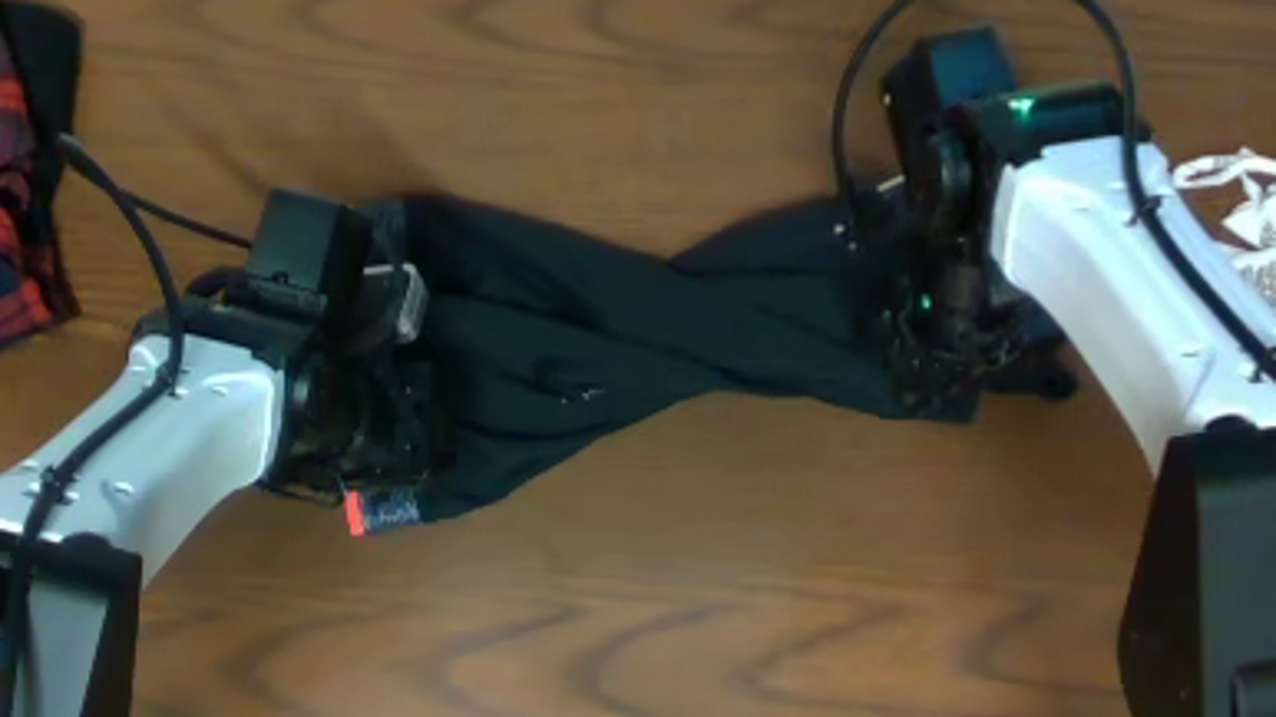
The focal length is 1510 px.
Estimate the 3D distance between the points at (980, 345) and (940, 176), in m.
0.158
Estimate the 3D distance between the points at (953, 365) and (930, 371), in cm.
1.3
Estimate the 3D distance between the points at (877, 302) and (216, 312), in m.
0.366
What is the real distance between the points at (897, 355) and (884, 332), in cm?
1.5
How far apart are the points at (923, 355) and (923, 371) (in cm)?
1.0
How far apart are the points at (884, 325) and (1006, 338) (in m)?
0.064
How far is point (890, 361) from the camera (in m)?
0.813
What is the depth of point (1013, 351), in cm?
80.5
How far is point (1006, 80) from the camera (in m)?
0.725
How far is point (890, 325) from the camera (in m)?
0.820
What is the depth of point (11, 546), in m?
0.488
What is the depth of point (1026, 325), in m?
0.809
